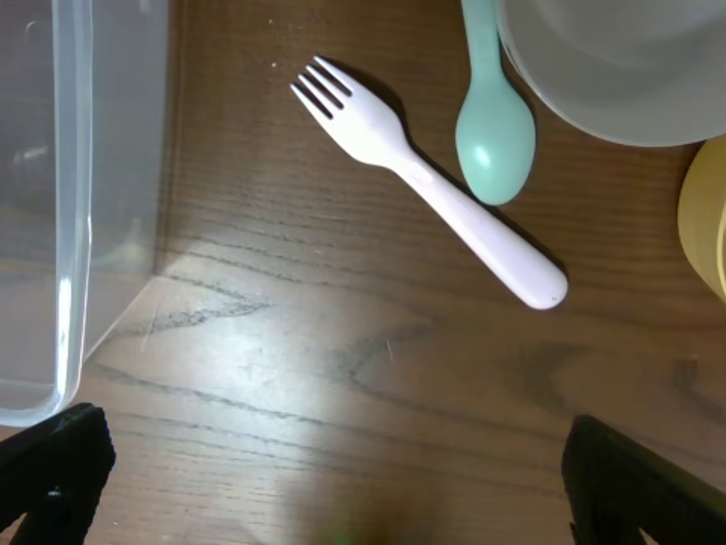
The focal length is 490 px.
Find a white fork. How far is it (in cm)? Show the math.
Location: (362, 126)
Opposite edges: (312, 76), (553, 305)
Apparent size = sqrt((553 - 312)^2 + (305 - 76)^2) = 332 px
Physical size ≈ 15.3 cm
Distance = focal length * physical size / apparent size = 490 * 15.3 / 332 = 22.6 cm
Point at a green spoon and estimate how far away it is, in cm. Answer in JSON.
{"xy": [496, 127], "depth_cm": 20.6}
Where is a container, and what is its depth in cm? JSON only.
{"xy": [9, 90], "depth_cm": 22.0}
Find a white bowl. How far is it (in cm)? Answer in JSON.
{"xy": [661, 77], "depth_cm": 20.0}
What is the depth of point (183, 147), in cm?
22.5
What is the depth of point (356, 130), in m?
0.209
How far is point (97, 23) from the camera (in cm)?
20.9
